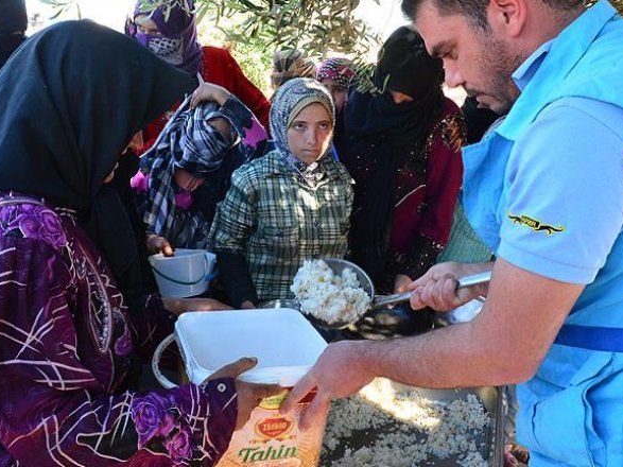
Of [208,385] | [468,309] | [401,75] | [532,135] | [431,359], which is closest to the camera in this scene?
[532,135]

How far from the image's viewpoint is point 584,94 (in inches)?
40.8

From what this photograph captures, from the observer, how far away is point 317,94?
3.09 meters

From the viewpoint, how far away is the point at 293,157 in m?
3.05

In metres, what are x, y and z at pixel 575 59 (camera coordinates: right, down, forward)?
(0.47, -0.31, 1.16)

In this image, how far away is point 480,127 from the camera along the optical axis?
3738mm

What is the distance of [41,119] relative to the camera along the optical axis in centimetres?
145

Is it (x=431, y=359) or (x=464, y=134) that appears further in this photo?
(x=464, y=134)

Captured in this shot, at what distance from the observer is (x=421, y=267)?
132 inches

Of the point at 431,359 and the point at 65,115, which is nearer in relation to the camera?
the point at 431,359

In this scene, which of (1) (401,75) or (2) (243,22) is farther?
(1) (401,75)

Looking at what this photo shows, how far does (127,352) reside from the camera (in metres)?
1.69

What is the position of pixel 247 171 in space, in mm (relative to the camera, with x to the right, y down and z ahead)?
(-295, -288, 3000)

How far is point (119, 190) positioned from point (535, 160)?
5.85ft

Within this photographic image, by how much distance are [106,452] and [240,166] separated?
204 centimetres

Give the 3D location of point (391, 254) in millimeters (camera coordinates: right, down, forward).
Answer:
(417, 108, 3396)

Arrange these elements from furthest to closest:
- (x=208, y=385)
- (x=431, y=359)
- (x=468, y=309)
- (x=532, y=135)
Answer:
1. (x=468, y=309)
2. (x=208, y=385)
3. (x=431, y=359)
4. (x=532, y=135)

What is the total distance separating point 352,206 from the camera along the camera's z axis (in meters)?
3.27

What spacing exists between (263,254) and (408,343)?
1.71 metres

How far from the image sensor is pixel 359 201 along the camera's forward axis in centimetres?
329

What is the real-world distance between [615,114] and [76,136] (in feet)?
3.77

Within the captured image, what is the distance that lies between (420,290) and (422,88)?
65.1 inches

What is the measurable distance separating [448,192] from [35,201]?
233cm
